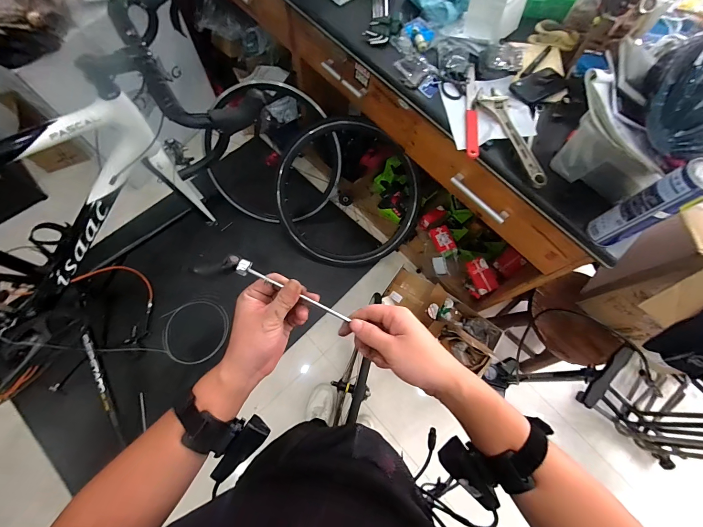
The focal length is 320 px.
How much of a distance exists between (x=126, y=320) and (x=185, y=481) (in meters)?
1.371

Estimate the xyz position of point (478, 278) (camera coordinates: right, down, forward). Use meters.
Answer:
(0.525, 0.062, 1.304)

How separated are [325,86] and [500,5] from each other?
88.2 centimetres

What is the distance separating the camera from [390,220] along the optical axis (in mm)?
1562

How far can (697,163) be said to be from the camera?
511 mm

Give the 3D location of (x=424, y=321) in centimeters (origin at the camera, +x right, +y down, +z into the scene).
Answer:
(29.8, 24.0, 129.5)

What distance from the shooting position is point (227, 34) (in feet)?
5.187

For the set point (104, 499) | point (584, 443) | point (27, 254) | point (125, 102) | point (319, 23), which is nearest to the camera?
point (104, 499)

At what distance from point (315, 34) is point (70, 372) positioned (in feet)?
5.491

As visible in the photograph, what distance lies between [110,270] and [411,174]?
4.639 feet

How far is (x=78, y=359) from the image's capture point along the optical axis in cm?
134.1

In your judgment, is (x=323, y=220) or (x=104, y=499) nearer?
(x=104, y=499)

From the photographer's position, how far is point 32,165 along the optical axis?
66.72 inches

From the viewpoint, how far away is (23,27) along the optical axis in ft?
3.571

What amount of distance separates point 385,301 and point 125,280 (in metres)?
1.196

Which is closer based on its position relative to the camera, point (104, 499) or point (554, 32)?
point (104, 499)

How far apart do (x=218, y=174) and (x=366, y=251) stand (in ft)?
2.729

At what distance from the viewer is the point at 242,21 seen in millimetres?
1533

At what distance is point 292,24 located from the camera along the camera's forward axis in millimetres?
1153

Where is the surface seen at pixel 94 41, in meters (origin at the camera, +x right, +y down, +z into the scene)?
(-1.000, -0.866, 1.232)

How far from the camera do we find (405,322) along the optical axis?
345 mm

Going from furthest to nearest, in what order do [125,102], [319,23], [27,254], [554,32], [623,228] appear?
1. [27,254]
2. [319,23]
3. [554,32]
4. [125,102]
5. [623,228]

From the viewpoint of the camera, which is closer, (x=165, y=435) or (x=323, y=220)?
(x=165, y=435)
